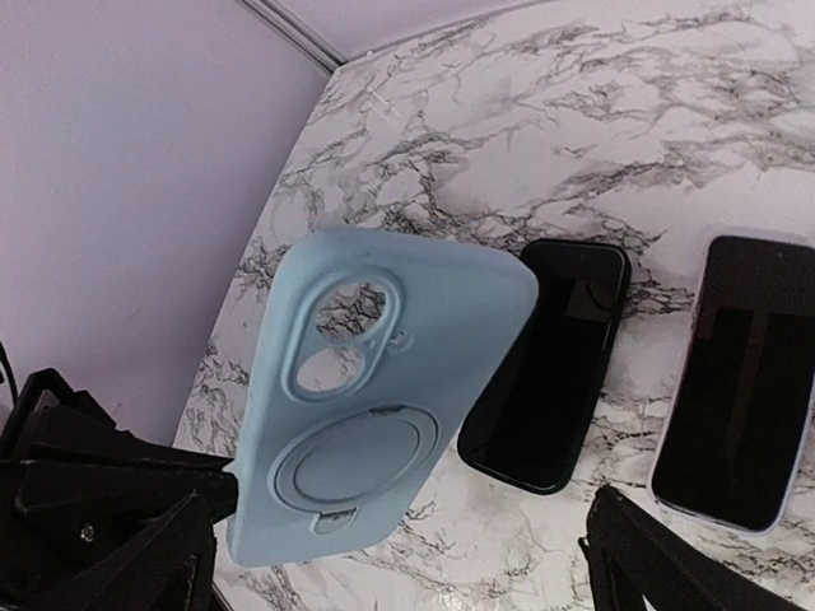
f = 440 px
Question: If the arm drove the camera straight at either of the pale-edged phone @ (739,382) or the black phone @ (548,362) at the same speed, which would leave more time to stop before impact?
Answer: The black phone

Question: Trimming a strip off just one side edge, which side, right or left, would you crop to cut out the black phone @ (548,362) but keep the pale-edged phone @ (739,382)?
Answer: Left

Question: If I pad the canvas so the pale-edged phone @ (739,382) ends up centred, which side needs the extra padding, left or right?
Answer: Right

